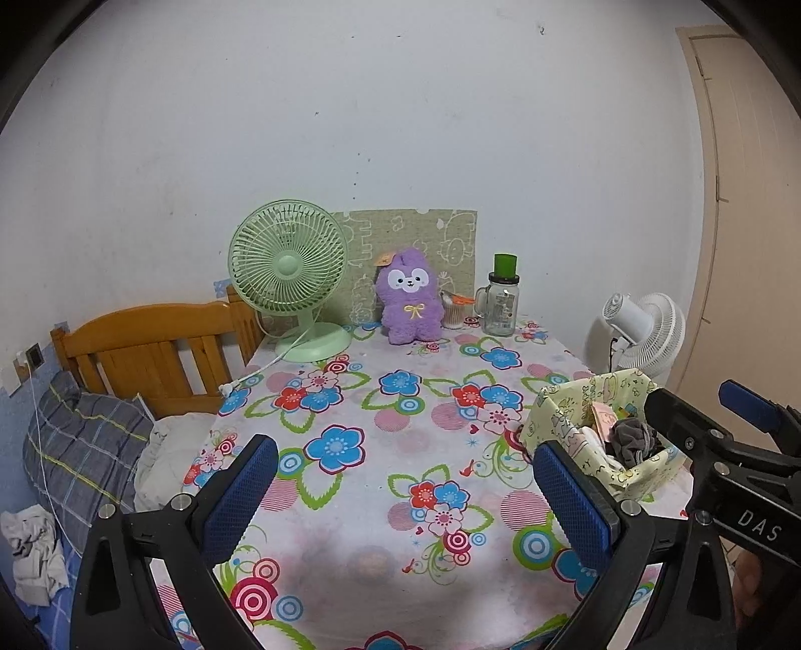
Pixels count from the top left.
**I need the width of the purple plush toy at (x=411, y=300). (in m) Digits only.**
0.131

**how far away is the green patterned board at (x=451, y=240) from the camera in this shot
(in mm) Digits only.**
723

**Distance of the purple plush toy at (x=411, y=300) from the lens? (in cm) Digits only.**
65.0

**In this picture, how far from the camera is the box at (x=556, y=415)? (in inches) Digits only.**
11.6

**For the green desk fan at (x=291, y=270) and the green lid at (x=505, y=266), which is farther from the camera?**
green lid

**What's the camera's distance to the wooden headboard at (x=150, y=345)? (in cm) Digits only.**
67.2

